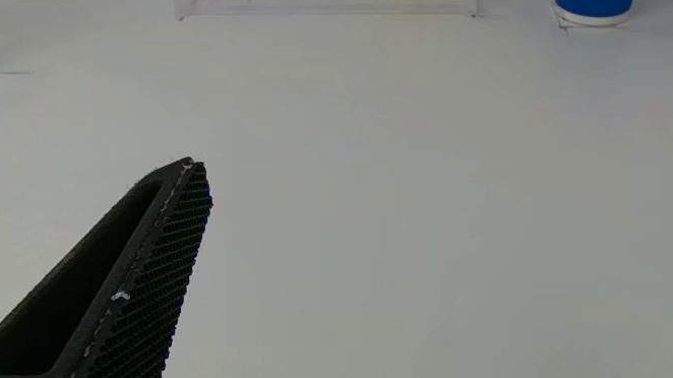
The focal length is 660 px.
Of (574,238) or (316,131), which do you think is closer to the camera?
(574,238)

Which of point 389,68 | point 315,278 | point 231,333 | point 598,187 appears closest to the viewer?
point 231,333

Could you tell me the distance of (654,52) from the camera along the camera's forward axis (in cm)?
45.1

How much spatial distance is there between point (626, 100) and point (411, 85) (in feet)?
0.451

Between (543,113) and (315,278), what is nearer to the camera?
(315,278)

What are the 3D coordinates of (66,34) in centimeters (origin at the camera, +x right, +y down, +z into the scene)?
(-20.1, -11.7, 52.4)

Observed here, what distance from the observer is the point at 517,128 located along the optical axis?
384mm

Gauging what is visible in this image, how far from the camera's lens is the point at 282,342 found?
27.2cm

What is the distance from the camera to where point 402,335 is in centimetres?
26.9

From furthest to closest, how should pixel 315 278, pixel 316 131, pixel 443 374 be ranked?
pixel 316 131, pixel 315 278, pixel 443 374

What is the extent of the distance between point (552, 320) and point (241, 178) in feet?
0.589

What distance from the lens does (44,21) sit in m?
0.544

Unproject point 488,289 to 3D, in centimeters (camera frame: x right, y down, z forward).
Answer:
(6.7, 4.4, 28.6)

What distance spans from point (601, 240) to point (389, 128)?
14.2 centimetres

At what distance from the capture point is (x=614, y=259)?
0.294 m

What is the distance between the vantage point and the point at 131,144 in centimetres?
39.5

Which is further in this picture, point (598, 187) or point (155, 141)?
point (155, 141)

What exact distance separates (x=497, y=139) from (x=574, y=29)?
166 mm

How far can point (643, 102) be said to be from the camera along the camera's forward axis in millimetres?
398

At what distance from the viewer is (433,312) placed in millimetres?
278

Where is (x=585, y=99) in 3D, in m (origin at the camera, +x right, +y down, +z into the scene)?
(0.158, -0.057, 0.407)

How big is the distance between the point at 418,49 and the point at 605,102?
0.138 m

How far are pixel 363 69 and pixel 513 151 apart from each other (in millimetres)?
132
